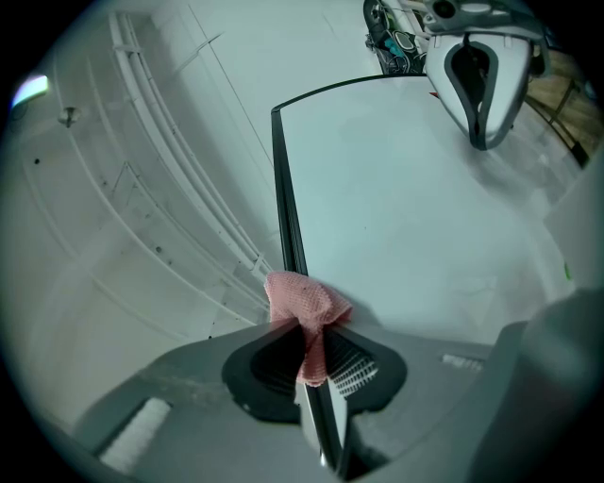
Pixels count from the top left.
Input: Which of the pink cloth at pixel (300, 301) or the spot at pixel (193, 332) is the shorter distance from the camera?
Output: pink cloth at pixel (300, 301)
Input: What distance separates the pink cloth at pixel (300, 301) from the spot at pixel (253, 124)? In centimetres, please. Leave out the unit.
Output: 165.1
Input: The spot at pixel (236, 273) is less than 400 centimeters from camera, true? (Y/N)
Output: Y
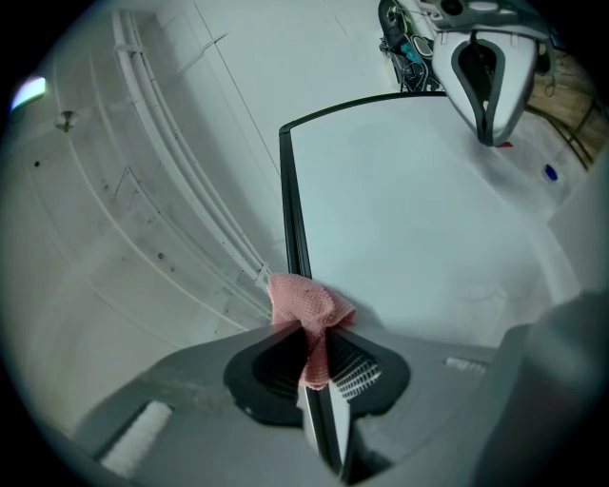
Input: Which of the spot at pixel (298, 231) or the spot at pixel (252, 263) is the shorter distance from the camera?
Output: spot at pixel (298, 231)
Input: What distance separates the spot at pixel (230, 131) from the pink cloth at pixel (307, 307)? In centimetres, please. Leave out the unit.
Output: 171.1
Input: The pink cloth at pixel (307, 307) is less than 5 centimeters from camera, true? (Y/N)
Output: N
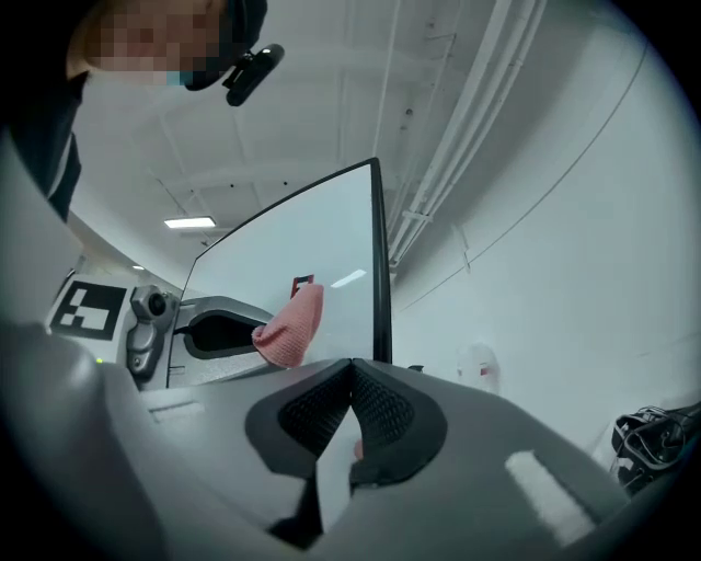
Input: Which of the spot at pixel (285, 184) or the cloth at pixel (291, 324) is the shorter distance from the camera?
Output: cloth at pixel (291, 324)
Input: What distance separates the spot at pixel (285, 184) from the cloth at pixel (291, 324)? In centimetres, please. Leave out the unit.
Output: 310.0
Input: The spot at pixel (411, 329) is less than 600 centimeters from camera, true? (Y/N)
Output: Y
